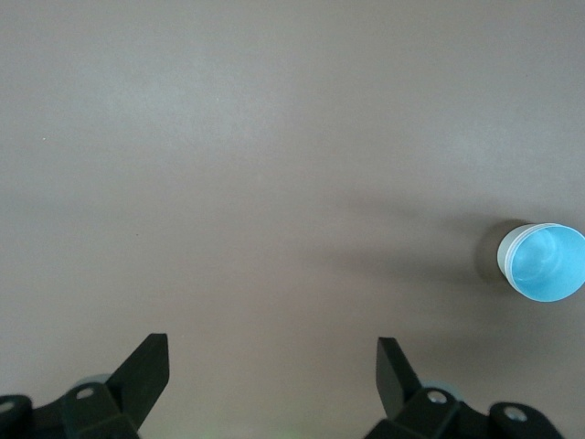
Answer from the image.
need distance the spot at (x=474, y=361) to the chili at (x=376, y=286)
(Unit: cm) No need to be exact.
I'd need a view that shows the chili, and this one doesn't.
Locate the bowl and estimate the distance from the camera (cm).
(x=547, y=263), 56 centimetres
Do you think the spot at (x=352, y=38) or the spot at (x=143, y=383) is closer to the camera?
the spot at (x=143, y=383)
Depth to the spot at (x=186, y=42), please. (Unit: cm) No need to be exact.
53 centimetres
